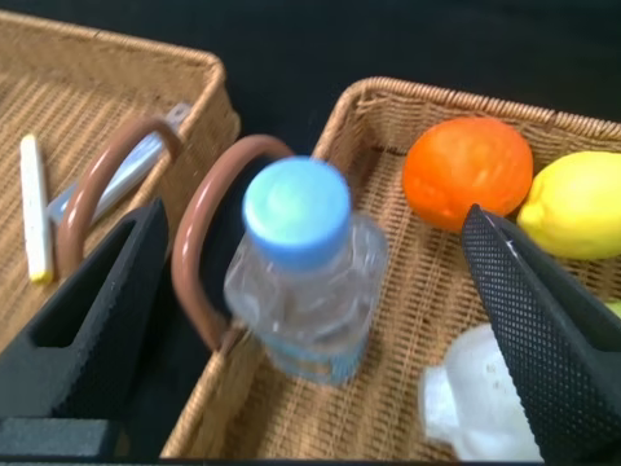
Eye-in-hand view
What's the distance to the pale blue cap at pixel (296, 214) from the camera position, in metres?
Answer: Roughly 0.136 metres from the viewpoint.
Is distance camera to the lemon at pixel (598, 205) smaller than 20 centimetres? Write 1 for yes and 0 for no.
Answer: 0
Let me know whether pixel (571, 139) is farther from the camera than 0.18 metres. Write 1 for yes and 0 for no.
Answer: 1
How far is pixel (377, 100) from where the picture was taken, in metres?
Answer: I'd say 0.306 metres.
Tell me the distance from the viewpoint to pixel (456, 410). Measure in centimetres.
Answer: I'd say 20.8 centimetres.
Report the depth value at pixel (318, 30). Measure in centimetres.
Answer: Around 41.8 centimetres.
